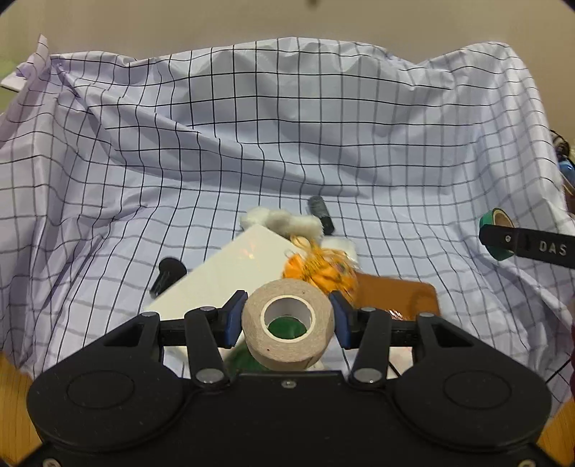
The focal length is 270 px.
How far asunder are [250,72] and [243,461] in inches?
16.02

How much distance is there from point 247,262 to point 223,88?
252 mm

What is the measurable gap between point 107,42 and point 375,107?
46.2 cm

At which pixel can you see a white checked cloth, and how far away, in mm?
(287, 151), 411 mm

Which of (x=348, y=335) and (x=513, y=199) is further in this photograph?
(x=513, y=199)

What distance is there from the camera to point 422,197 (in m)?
0.449

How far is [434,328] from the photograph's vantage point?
0.259 feet

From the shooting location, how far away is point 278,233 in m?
0.337

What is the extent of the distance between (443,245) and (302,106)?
1.030 feet

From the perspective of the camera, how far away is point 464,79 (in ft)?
1.127

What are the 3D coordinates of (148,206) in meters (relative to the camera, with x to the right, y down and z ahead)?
(-0.224, -0.046, 0.381)

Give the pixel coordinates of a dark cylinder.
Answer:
(319,212)

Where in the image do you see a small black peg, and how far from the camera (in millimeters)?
[166,274], 283 millimeters

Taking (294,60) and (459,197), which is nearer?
(294,60)

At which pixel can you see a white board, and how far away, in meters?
(230,272), 0.260 meters

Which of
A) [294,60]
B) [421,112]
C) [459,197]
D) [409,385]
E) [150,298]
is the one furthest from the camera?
[459,197]

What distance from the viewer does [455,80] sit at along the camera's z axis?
35.4 centimetres

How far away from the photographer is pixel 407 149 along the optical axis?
1.381 ft

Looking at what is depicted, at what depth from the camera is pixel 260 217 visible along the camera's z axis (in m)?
0.332

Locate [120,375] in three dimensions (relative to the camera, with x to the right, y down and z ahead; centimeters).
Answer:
(-4.2, 3.5, 5.0)

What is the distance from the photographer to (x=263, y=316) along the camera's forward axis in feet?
0.380
